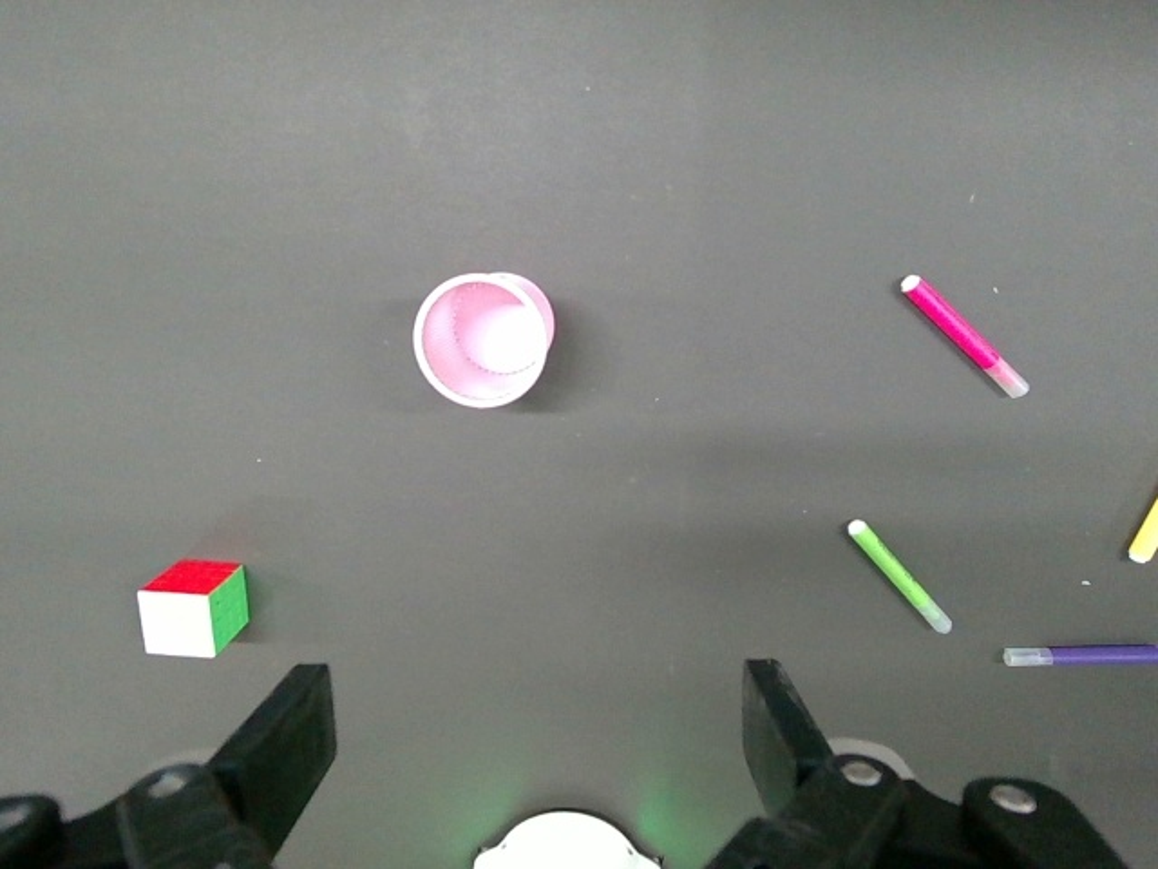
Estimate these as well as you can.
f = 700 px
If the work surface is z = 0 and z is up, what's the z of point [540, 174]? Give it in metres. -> 0.000 metres.
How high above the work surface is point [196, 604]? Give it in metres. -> 0.056 metres.
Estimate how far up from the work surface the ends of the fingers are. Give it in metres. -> 0.417 metres.
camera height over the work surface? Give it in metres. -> 0.559 metres.
